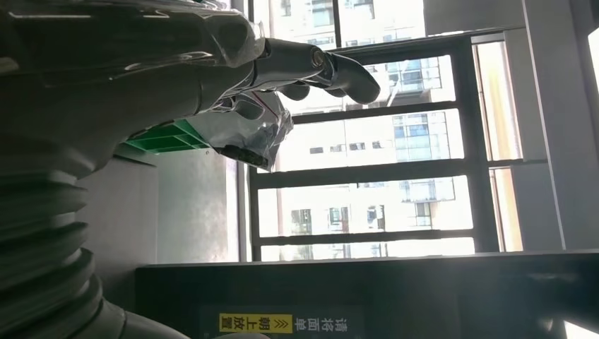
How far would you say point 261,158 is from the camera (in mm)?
433
